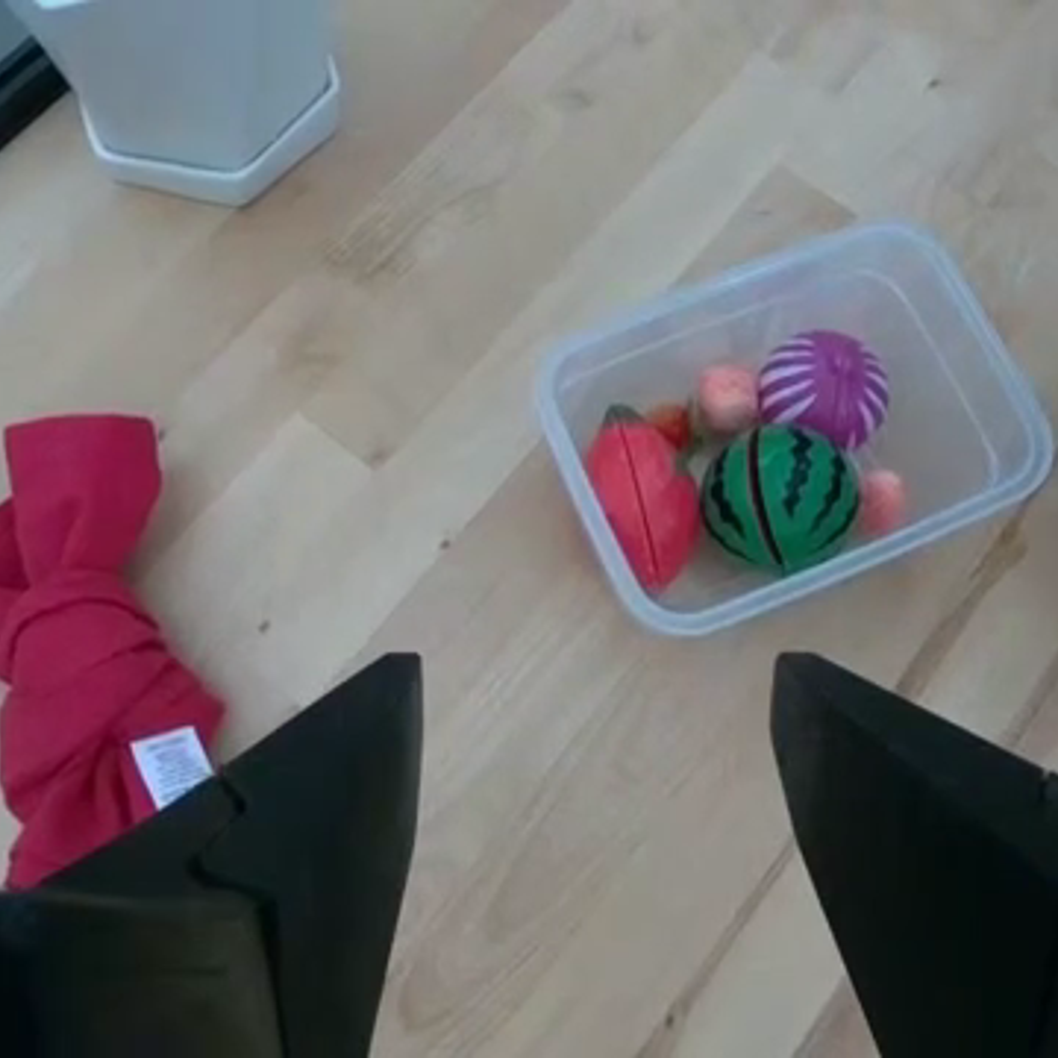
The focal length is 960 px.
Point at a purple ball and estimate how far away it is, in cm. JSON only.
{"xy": [827, 383], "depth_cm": 39.5}
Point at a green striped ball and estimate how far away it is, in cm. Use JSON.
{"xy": [780, 492], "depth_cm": 36.5}
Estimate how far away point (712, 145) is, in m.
0.476
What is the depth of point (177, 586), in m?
0.410
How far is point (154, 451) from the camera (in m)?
0.388
